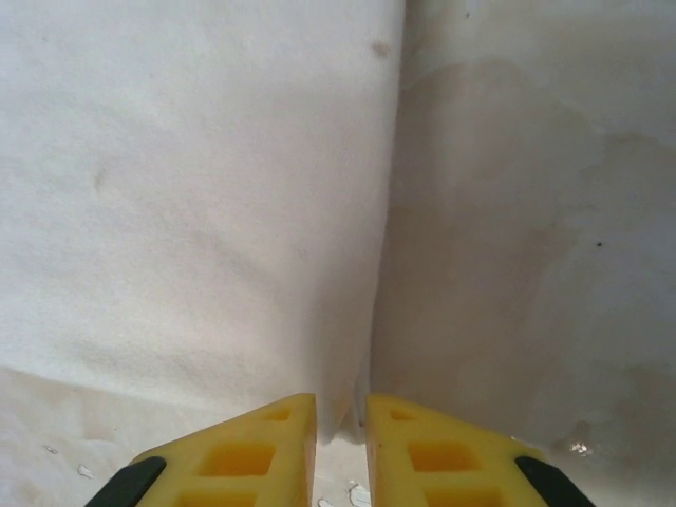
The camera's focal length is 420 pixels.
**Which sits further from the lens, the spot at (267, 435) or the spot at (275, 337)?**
The spot at (275, 337).

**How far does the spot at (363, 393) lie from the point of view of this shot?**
About 10.8 cm.

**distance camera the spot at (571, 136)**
About 8.7 cm.

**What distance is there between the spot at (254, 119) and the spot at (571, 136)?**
About 7.4 cm.

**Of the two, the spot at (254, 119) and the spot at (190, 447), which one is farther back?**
The spot at (254, 119).

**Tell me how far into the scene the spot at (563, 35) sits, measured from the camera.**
About 8.5 cm.

